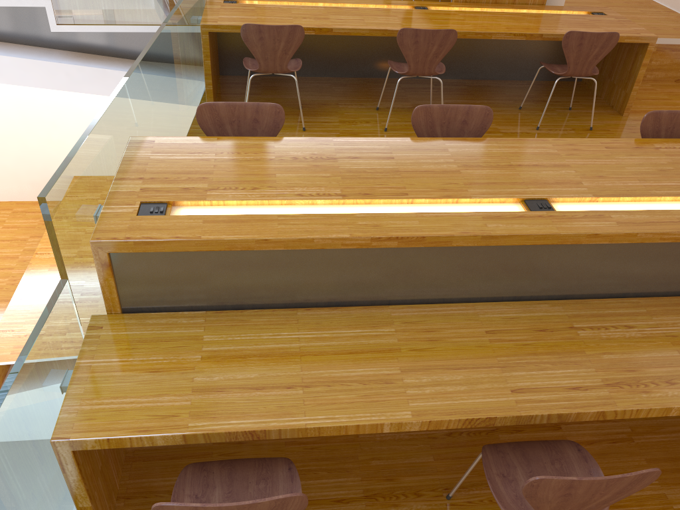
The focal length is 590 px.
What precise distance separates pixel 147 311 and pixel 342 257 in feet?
2.38

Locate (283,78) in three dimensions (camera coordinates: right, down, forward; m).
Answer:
(-0.45, -1.42, 4.75)

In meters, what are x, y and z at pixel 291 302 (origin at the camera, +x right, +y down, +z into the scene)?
(-0.18, 0.17, 2.15)

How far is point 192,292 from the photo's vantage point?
207 cm

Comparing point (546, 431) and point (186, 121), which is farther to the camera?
point (186, 121)

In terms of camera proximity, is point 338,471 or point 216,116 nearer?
point 338,471

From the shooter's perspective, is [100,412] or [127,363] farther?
[127,363]

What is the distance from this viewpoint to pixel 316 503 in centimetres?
219

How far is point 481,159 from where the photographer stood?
98.4 inches

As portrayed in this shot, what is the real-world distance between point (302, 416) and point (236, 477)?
314mm

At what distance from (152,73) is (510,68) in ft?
10.5

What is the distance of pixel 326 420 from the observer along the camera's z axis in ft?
5.78

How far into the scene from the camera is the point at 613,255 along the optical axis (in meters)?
2.18

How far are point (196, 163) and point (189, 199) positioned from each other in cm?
27

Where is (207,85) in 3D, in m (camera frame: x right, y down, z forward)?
(-0.91, -1.16, 4.03)

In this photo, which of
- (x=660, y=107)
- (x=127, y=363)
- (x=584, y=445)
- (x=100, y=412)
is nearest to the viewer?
(x=100, y=412)

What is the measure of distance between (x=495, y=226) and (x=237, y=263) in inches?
36.1

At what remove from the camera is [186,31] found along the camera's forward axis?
3737 millimetres

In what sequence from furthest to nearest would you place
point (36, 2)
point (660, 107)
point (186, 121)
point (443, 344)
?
point (660, 107), point (36, 2), point (186, 121), point (443, 344)

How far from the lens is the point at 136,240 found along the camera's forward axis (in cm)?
190

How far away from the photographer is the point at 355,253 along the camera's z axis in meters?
2.04

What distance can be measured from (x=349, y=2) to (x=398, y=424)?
357cm

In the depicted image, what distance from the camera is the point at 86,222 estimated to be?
211 centimetres
